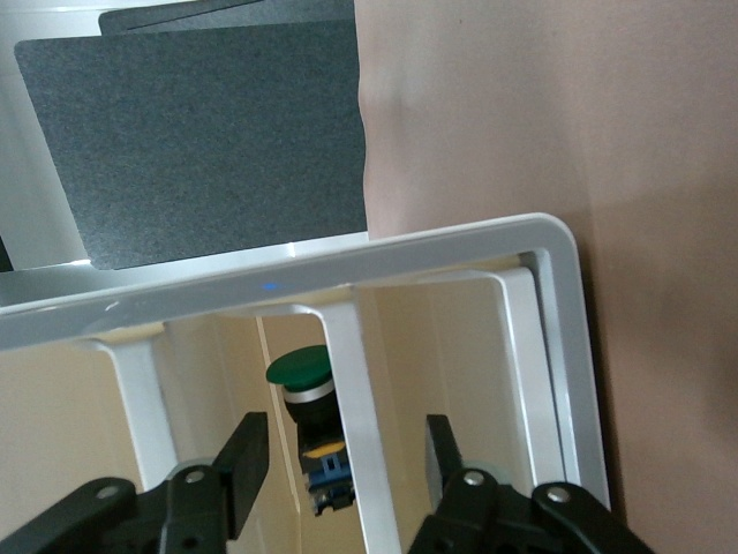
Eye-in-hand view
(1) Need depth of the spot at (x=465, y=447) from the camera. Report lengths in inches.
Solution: around 8 inches
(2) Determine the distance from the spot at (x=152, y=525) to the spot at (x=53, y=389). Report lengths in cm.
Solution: around 13 centimetres
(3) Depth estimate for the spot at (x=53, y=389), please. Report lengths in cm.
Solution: around 20 centimetres
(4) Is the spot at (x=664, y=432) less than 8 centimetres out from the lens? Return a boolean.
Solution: false
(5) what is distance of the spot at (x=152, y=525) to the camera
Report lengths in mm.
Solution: around 104 millimetres
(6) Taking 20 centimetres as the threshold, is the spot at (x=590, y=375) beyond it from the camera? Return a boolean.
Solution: false
